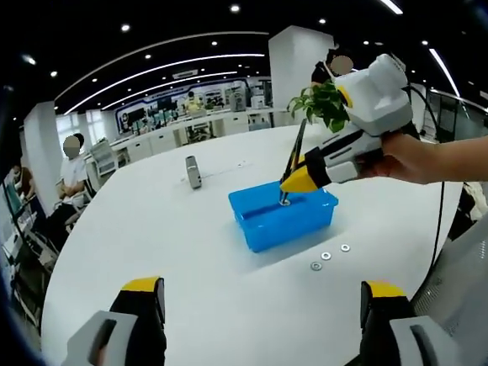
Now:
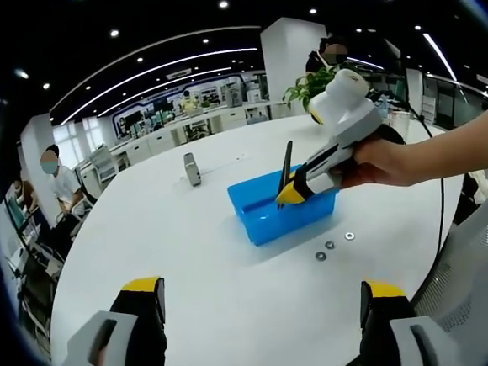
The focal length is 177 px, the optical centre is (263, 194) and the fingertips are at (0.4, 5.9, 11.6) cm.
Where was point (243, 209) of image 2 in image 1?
[243, 215]
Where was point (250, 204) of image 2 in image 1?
[250, 211]
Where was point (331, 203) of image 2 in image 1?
[328, 215]
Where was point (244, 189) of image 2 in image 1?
[245, 196]
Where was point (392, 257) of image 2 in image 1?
[386, 270]
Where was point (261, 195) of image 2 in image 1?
[261, 203]
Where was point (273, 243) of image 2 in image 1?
[270, 251]
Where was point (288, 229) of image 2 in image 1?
[285, 238]
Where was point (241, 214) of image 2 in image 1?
[241, 220]
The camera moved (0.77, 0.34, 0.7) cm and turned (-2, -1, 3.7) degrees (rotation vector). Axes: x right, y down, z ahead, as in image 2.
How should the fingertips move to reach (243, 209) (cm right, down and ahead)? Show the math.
Match in image 1: (243, 215)
Lens distortion: small
With the camera's turn undone = (243, 215) rotated by (2, 1, -3.7) degrees = (247, 210)
Disparity in x = 247 - 243 = 4 px, too small to triangulate
Estimated depth ~ 34.3 cm
Right of the camera = (x - centre x) * depth / focal length = (243 - 263) * 34.3 / 177 = -3.9 cm
Down from the camera = (y - centre y) * depth / focal length = (209 - 194) * 34.3 / 177 = 2.9 cm
From the fingertips = (right, down, depth) - fingertips = (-3.9, 2.9, 34.3) - (0.4, 5.9, 11.6) = (-4.3, -3.0, 22.7) cm
Would closing now pinch that exact spot? no
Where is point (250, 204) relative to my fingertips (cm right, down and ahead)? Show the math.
Match in image 1: (250, 211)
Lens distortion: small
With the camera's turn undone = (250, 211) rotated by (2, 1, -3.7) degrees = (254, 205)
Disparity in x = 254 - 250 = 4 px, too small to triangulate
Estimated depth ~ 34.8 cm
Right of the camera ~ -2.7 cm
Down from the camera ~ 2.1 cm
From the fingertips = (right, down, depth) - fingertips = (-2.7, 2.1, 34.8) - (0.4, 5.9, 11.6) = (-3.1, -3.8, 23.2) cm
Would closing now pinch that exact spot? no
